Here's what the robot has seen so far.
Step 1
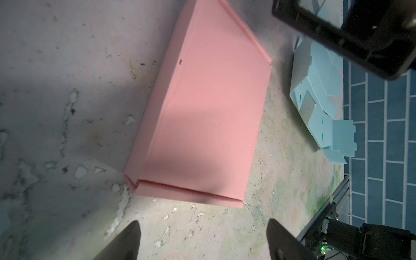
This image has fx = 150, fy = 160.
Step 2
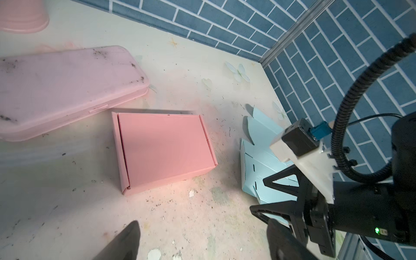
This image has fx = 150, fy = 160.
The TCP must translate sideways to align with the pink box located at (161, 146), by six centimetres left.
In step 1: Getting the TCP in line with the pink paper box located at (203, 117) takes zero centimetres right and five centimetres up.
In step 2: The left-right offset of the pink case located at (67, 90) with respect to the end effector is eighteen centimetres left.
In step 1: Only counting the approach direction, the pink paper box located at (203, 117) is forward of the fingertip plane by five centimetres.
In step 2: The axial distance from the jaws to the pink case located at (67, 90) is fifteen centimetres.
